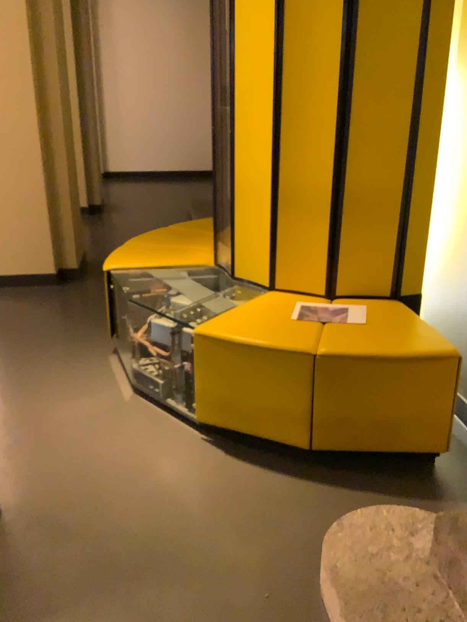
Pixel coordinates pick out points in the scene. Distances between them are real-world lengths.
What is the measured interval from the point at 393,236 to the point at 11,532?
1.90 metres

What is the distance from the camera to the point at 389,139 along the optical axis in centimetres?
253

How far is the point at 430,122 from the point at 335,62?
45 centimetres

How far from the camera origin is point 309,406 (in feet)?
7.58

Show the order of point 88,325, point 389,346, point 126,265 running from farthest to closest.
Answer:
1. point 88,325
2. point 126,265
3. point 389,346

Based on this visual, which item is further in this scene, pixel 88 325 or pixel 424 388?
pixel 88 325

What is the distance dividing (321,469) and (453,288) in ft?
3.44

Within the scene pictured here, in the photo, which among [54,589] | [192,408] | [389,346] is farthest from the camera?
[192,408]

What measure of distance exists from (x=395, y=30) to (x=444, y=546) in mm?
1887

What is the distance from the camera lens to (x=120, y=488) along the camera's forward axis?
225 cm

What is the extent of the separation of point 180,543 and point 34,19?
139 inches

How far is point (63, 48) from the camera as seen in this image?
13.9 feet

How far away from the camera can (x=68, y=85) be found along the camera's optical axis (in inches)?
172

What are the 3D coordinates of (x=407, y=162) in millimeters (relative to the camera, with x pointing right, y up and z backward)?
(720, 615, -2564)

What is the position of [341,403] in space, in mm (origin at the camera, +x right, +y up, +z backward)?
(404, -346, -2298)

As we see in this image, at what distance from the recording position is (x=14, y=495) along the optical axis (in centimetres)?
220

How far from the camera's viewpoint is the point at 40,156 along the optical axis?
4.28m

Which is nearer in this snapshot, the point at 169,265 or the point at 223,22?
the point at 223,22

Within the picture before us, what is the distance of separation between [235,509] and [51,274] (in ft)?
9.75

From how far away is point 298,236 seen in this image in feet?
9.00

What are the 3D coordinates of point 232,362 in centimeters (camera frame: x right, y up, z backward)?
(0, -20, -240)

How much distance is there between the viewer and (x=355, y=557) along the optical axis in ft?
5.66
